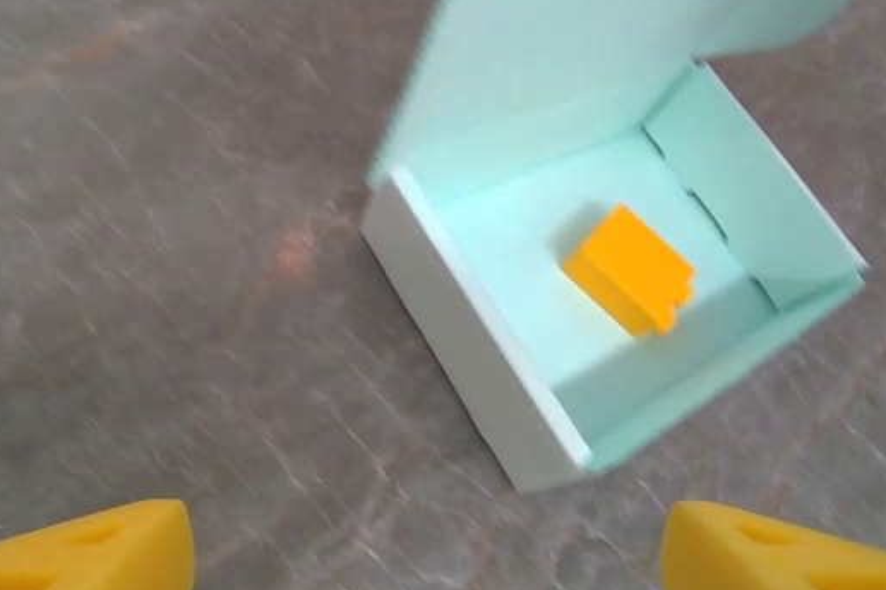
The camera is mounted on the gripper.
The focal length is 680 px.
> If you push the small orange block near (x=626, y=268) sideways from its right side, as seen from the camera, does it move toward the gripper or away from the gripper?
Toward the gripper.
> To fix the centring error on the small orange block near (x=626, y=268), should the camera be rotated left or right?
Right.
